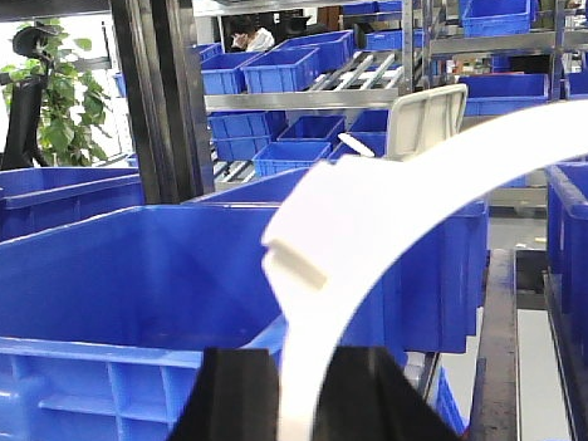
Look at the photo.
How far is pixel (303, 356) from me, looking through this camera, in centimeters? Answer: 10.0 centimeters.
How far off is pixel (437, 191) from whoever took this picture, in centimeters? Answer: 9.7 centimeters.
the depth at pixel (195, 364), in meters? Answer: 0.254 meters.
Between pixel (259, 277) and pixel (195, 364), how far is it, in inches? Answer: 17.2 inches.
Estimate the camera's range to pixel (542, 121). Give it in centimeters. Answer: 9.7 centimeters.
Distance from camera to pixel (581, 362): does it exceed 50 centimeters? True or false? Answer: True.
